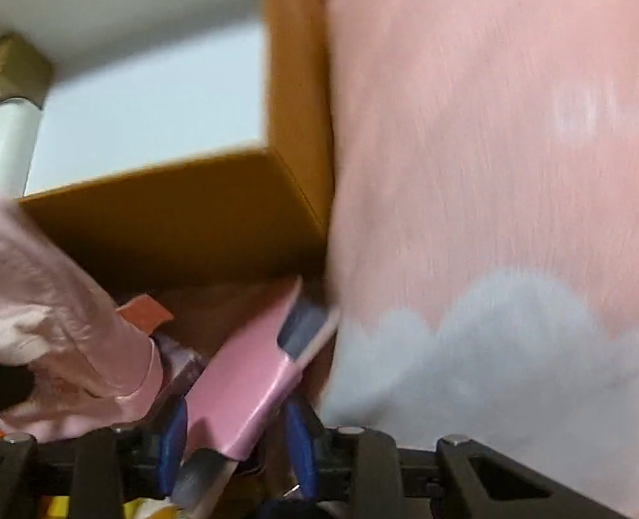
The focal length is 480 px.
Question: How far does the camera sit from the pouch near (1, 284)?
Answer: 0.141 m

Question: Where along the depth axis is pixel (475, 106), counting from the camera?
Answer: 0.133 m

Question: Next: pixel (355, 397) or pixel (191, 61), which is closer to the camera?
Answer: pixel (355, 397)

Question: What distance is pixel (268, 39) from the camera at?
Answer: 0.151 m

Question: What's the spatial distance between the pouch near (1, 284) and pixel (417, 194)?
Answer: 0.141 m

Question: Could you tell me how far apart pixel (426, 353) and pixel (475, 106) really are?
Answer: 0.072 m

